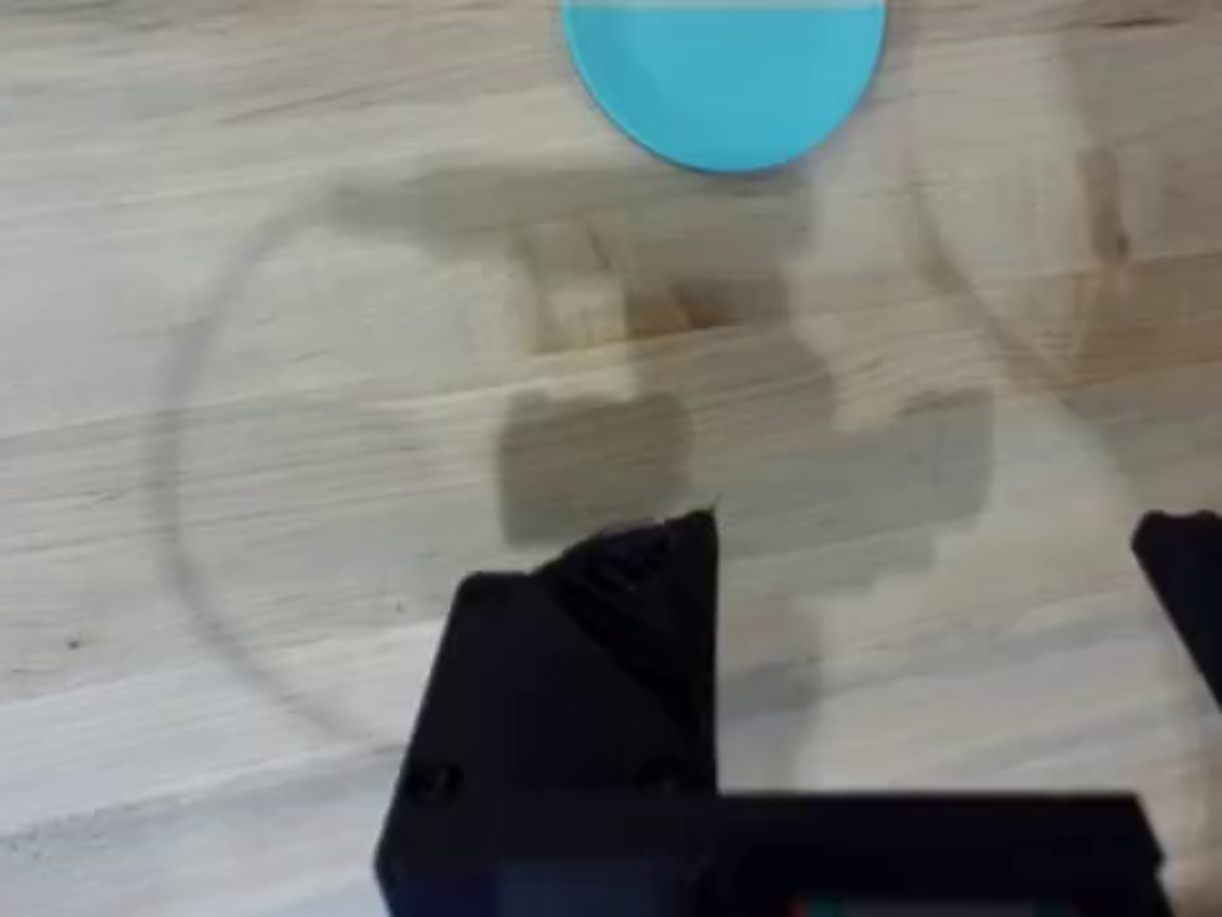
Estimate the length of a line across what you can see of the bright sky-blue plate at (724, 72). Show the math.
Real size ≈ 10.1 cm
Edge pixels: (584, 86), (866, 86)
Size in pixels = 866 - 584 = 282 px
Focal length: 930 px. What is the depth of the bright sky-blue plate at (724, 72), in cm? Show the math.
Distance from the camera = focal length · real size / size in pixels = 930 · 10.1 / 282 = 33.3 cm
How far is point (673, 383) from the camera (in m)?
0.350
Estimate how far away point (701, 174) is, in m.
0.338
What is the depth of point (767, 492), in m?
0.363
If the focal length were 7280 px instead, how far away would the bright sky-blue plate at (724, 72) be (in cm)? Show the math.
Distance from the camera = focal length · real size / size in pixels = 7280 · 10.1 / 282 = 260.7 cm
